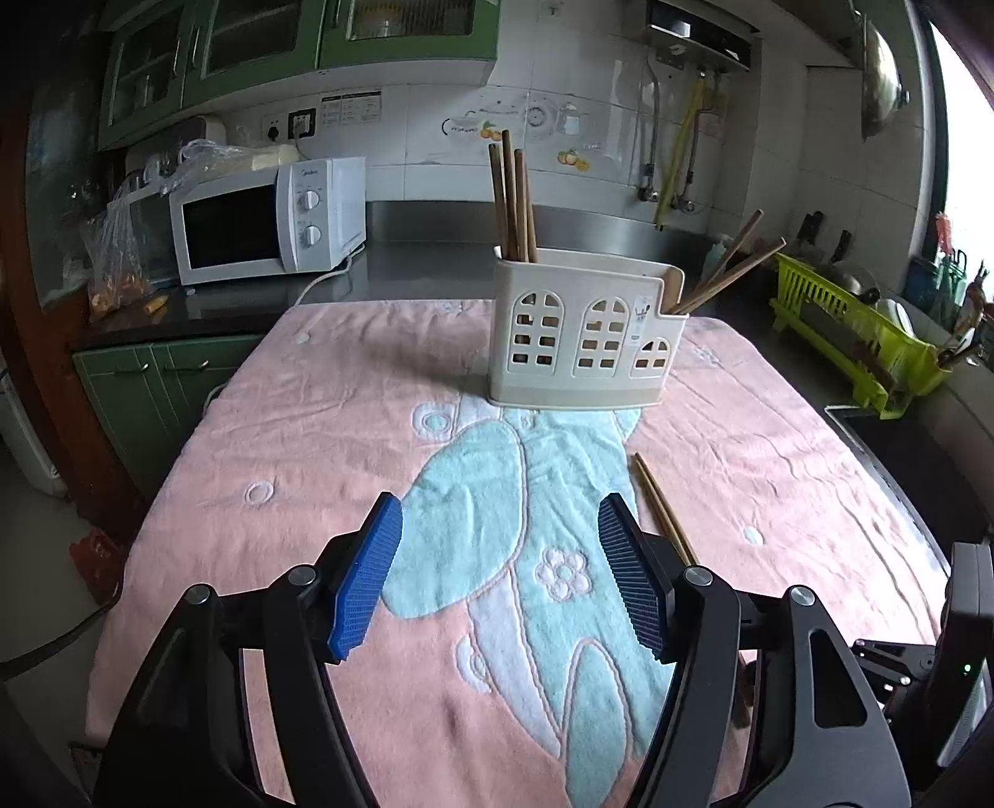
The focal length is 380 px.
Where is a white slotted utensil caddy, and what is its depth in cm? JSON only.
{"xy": [581, 332], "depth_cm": 33.7}
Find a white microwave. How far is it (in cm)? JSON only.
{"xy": [298, 217], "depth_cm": 63.1}
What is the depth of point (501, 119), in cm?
85.6
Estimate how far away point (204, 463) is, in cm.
26.7
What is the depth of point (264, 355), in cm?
42.2
